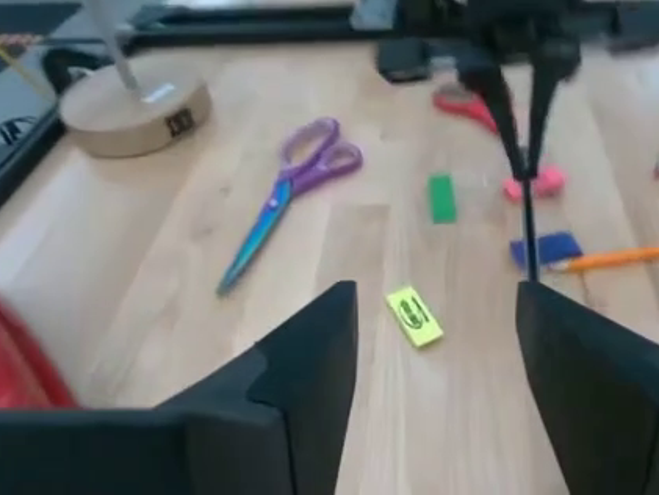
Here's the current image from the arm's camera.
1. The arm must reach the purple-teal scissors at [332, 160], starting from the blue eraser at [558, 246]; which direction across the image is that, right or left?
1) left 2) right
1
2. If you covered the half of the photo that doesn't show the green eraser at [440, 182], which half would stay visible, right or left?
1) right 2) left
1
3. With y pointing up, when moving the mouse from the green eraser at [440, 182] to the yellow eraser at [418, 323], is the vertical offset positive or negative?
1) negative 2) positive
1
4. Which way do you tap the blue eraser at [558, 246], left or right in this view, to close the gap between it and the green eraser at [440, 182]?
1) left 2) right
1
